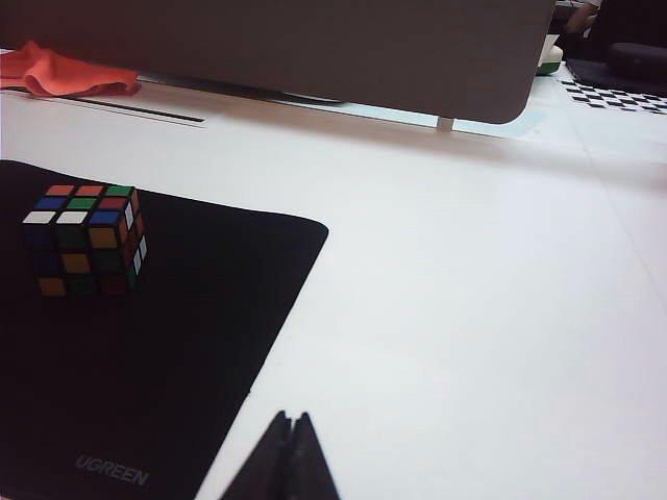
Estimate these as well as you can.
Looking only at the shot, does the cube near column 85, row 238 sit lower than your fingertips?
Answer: No.
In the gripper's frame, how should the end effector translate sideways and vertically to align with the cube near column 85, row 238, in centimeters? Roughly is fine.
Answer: 15 centimeters left / 7 centimeters down.
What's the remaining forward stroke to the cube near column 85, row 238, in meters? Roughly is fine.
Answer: 0.19 meters.
